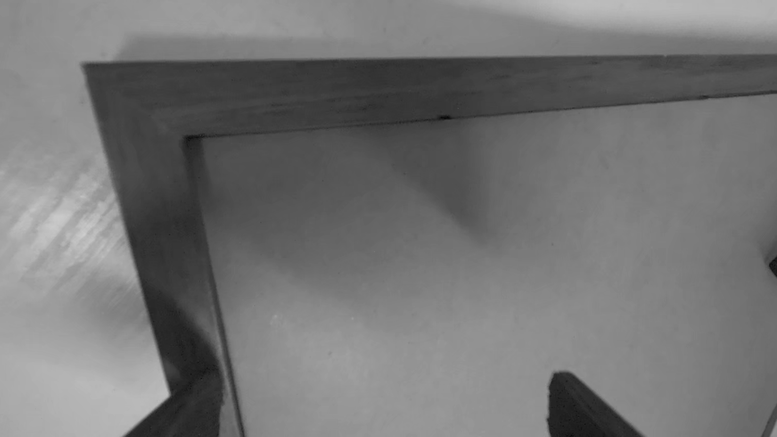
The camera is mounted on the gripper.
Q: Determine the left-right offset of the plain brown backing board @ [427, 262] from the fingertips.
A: right by 0.016 m
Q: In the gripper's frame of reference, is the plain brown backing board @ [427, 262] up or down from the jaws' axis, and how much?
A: up by 0.012 m
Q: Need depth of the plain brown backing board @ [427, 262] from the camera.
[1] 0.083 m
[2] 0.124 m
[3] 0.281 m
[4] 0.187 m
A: 2
